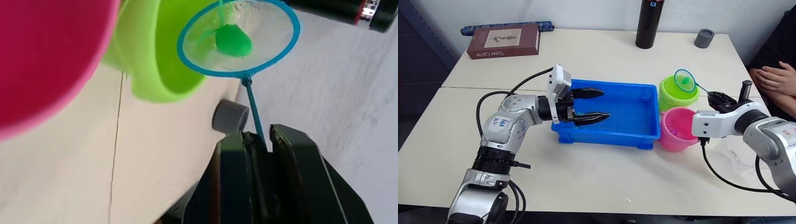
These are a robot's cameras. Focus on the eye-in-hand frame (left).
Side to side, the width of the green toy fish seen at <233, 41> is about 22 mm.
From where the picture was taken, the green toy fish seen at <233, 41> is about 191 mm away.
